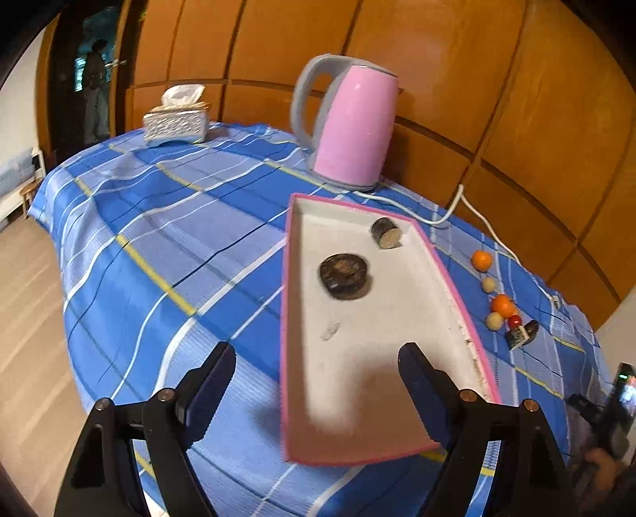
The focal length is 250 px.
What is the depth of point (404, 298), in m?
0.261
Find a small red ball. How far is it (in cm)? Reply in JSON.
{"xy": [515, 320], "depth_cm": 28.1}
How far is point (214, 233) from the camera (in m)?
0.268
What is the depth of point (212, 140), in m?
0.527
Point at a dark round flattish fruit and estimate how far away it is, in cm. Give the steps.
Position in the image: (344, 276)
Edge pixels: (319, 276), (367, 276)
Size in the image = 367 - 319 = 48 px
Physical size ≈ 4.6 cm
Distance = focal length × physical size / size in the image = 250 × 4.6 / 48 = 24.0 cm
